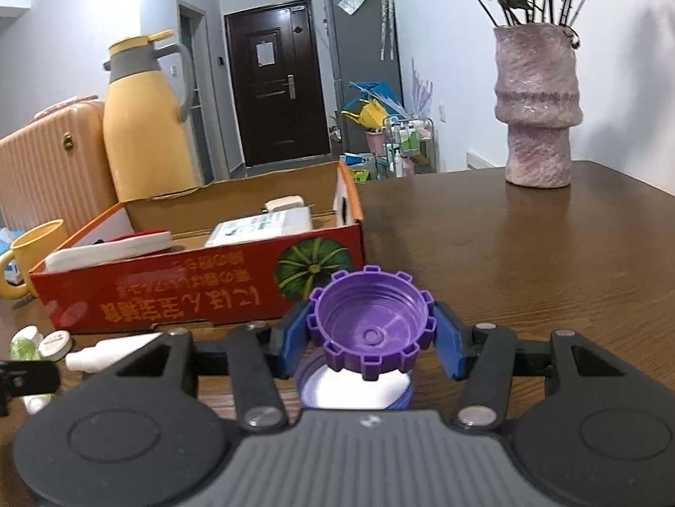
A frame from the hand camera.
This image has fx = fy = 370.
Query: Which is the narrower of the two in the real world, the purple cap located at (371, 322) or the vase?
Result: the purple cap
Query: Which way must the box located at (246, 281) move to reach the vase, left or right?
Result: right
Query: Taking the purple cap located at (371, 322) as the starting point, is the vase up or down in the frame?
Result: up
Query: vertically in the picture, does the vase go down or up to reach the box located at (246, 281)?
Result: down
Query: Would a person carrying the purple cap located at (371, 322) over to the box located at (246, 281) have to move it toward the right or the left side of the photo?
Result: left
